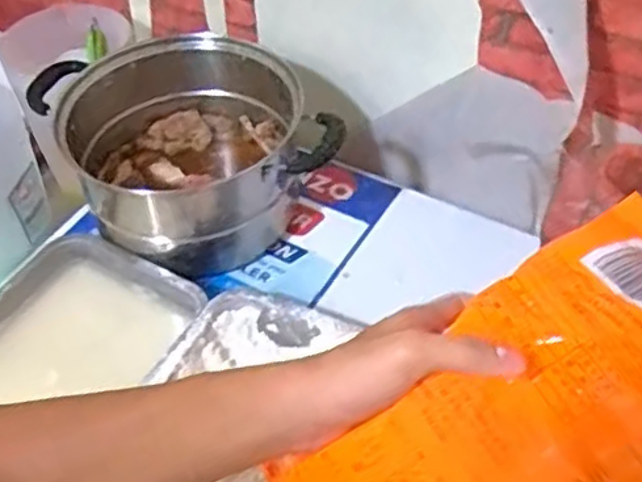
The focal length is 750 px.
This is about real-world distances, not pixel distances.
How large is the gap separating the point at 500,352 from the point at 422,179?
54.1cm

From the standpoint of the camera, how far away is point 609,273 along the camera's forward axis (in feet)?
1.450

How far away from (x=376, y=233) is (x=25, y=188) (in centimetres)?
41.0

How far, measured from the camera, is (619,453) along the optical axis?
41.3cm

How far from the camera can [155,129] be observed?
2.933ft

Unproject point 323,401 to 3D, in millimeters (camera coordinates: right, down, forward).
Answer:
(1, 84, 400)

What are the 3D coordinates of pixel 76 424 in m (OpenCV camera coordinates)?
(-0.129, 0.097, 0.393)

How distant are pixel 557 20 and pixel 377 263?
0.985ft

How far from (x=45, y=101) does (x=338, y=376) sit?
0.539 m

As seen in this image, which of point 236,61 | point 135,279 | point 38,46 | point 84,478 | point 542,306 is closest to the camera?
point 84,478

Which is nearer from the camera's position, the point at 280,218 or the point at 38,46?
the point at 280,218

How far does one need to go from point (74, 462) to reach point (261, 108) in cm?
57.6

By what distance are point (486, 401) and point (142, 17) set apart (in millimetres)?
794

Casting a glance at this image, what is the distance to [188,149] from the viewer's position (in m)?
0.886

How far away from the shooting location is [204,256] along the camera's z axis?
77.5 centimetres

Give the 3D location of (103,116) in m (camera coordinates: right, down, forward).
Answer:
(-0.251, -0.143, 0.854)

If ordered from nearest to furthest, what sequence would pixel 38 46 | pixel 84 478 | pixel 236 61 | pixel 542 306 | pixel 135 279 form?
1. pixel 84 478
2. pixel 542 306
3. pixel 135 279
4. pixel 236 61
5. pixel 38 46

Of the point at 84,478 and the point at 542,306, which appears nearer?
the point at 84,478

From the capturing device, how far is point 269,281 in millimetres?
798

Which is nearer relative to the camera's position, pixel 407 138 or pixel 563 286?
pixel 563 286

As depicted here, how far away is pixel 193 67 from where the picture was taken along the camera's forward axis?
0.859 meters

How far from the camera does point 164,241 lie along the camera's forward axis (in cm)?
75.6

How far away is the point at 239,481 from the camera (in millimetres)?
642
